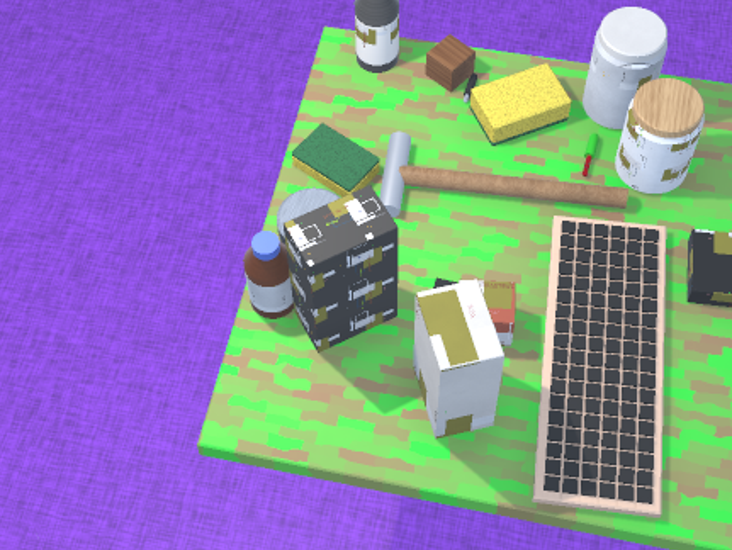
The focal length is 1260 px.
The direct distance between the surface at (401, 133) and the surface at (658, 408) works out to 1.5 feet.
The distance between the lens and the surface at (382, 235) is 4.2 feet.
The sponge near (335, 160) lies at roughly 5.0 feet from the camera.
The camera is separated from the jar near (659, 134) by 4.7 feet.
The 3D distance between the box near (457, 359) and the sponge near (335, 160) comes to 1.3 feet.
